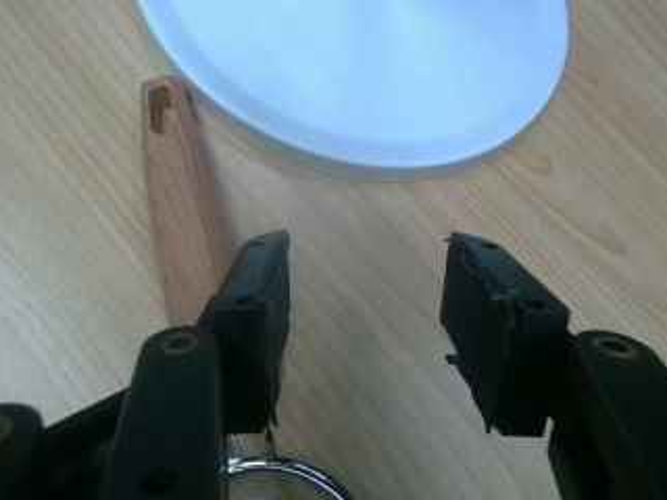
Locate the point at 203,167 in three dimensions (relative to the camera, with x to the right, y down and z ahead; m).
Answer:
(-0.047, -0.029, 0.161)

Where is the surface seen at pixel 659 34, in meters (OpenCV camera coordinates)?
(0.183, -0.121, 0.257)

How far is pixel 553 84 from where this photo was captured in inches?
8.45

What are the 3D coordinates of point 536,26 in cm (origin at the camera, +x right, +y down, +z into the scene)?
(10.0, -11.0, 22.4)

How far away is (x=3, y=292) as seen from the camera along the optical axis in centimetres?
14.7

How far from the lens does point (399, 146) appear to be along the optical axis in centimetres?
18.6

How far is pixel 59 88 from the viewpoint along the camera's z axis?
174 mm

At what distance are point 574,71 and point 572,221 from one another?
8.5cm

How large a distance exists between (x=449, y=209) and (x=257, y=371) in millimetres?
139

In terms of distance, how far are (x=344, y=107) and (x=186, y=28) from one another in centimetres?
7.2

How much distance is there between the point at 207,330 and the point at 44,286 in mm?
109

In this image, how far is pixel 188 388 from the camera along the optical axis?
0.061 m

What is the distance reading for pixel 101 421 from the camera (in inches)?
2.54

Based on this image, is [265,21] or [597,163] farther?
[597,163]

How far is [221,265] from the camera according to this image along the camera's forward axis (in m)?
0.151

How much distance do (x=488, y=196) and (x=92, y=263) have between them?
0.531 ft

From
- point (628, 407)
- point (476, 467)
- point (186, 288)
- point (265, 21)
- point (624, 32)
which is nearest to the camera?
point (628, 407)

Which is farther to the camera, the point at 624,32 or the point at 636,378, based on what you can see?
the point at 624,32

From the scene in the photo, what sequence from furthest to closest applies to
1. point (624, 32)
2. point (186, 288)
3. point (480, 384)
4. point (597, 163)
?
point (624, 32) → point (597, 163) → point (186, 288) → point (480, 384)

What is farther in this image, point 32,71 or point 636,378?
point 32,71

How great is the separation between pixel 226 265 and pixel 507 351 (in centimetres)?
10.2

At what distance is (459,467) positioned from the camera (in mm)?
165

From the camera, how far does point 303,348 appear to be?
16.4 centimetres
